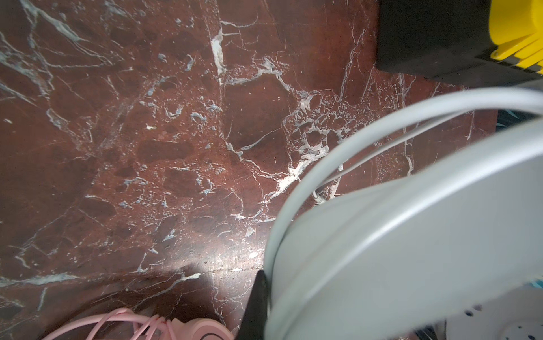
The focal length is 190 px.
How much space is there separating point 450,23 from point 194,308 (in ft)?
1.36

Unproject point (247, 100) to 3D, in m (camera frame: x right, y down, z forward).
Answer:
(-0.029, -0.077, 0.229)

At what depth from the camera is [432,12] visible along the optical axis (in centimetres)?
21.3

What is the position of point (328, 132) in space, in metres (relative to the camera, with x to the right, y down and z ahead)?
(0.084, -0.051, 0.278)

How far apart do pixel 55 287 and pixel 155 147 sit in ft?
0.51

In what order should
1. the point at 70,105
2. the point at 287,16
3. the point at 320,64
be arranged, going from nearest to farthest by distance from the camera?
the point at 70,105
the point at 287,16
the point at 320,64

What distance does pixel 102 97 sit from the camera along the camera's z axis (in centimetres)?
17.9

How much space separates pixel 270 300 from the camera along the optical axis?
0.244ft

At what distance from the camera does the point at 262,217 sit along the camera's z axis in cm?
25.5

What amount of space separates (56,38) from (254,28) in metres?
0.18

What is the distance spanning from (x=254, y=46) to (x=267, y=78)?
0.116 ft

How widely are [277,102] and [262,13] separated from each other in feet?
0.31

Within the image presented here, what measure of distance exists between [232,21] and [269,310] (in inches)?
9.89

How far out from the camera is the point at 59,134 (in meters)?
0.17

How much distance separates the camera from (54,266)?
0.593ft

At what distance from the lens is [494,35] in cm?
16.9

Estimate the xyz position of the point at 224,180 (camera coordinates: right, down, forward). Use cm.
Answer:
(-5.7, 1.2, 23.1)

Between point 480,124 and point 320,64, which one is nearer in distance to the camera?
point 320,64

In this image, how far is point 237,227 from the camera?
24.4cm

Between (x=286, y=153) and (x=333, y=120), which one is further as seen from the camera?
(x=333, y=120)

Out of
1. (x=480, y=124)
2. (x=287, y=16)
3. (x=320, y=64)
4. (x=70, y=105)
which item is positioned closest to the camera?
(x=70, y=105)

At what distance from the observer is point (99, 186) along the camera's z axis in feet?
0.61

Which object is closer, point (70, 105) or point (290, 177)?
point (70, 105)
